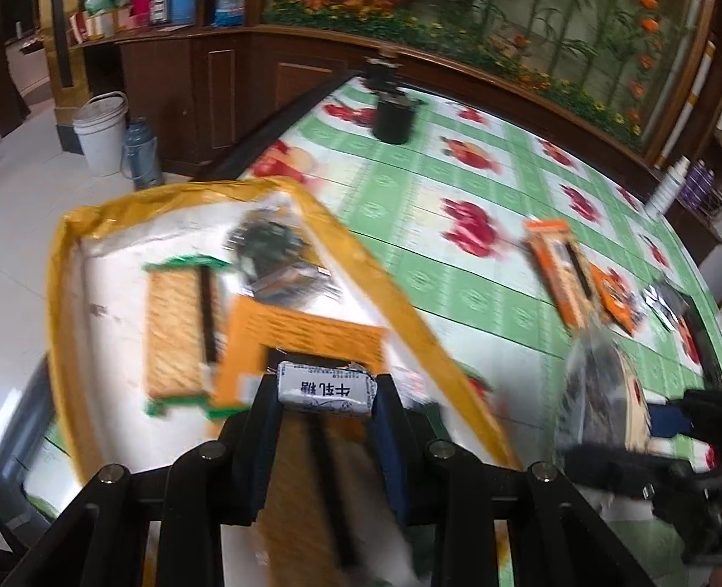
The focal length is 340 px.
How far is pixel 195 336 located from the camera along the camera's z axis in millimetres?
170

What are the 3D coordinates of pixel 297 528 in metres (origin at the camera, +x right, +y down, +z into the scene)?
(-0.026, 0.106, 0.126)

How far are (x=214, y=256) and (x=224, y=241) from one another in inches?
0.61

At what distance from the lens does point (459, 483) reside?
6.8 centimetres

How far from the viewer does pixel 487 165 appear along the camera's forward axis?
447mm

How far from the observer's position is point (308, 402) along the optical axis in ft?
0.351

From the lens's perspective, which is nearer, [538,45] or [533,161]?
[533,161]

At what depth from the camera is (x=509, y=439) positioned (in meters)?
0.203

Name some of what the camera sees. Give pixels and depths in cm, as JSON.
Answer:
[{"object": "yellow-rimmed box", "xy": [62, 277], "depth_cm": 13.8}, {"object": "bucket", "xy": [101, 134], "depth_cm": 120.1}, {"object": "dark snack pouch", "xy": [269, 249], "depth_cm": 22.5}, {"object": "small white wrapped candy", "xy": [327, 392], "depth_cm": 10.9}]

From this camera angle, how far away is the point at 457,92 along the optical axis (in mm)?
1121

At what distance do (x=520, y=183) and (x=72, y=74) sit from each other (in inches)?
86.18

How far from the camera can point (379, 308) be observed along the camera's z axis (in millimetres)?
227

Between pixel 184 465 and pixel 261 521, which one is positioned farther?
pixel 261 521

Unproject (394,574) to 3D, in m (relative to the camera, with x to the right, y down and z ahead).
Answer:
(0.021, 0.141, 0.130)

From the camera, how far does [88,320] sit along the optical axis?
0.164m

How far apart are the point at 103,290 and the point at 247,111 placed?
1.462m

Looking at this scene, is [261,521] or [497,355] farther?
[497,355]

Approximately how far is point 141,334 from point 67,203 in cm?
177.2
